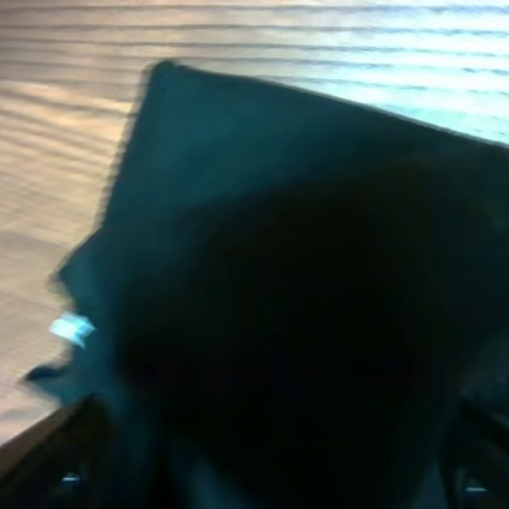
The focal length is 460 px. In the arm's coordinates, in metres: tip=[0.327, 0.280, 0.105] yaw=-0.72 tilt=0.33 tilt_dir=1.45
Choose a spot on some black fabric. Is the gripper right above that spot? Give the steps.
Black fabric: at (348, 266)
Where the gripper would land: (316, 302)
Offset right in the image ≈ 0.012 m
Offset up in the image ≈ 0.015 m
Image right, in the arm's axes = (cos(yaw), sin(yaw)) = (cos(-0.72), sin(-0.72)) = (0.752, -0.659)
Image up, in the arm's axes = (-sin(yaw), cos(yaw)) = (0.659, 0.752)
Move = offset right × image right + offset up × image up = 0.012 × (0.752, -0.659) + 0.015 × (0.659, 0.752) = (0.019, 0.003) m
Target = tip + move = (0.327, 0.280) + (0.019, 0.003) = (0.346, 0.283) m
Distance to move = √(0.019² + 0.003²) = 0.019 m
Lined up (within 0.02 m)? 0.019 < 0.02, so yes
